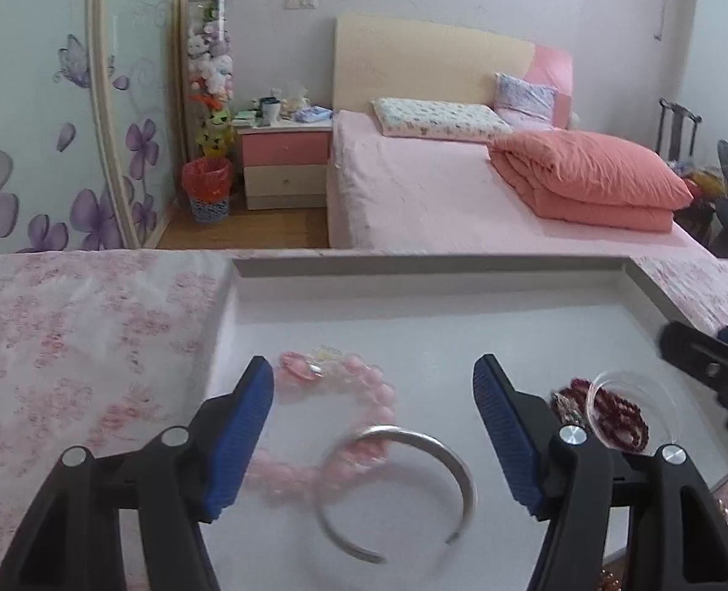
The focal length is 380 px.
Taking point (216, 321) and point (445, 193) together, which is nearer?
point (216, 321)

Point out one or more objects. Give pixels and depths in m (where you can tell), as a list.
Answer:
- folded orange quilt (589, 178): 0.954 m
- pink bead bracelet (370, 391)
- grey tray (437, 269): 0.251 m
- open silver cuff bangle (461, 476)

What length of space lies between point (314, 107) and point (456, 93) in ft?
2.637

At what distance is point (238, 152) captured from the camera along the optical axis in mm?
1796

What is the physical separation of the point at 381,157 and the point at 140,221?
109.0 cm

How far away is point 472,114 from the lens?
1.667 meters

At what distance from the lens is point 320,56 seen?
1712 mm

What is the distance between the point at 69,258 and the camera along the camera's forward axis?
0.275 meters

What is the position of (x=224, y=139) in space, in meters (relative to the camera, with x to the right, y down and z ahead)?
(-0.726, -0.795, 1.718)

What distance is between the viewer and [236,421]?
0.083 m

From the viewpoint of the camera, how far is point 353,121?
1719 millimetres

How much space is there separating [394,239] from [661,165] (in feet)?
3.524

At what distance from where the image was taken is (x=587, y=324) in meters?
0.244

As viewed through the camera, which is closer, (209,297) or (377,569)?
(377,569)

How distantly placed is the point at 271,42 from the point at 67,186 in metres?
1.332

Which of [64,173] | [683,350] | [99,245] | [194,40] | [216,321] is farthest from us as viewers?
[194,40]

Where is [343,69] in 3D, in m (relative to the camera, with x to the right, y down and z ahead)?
(-0.115, -1.187, 1.708)

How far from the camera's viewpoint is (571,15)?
157.9cm
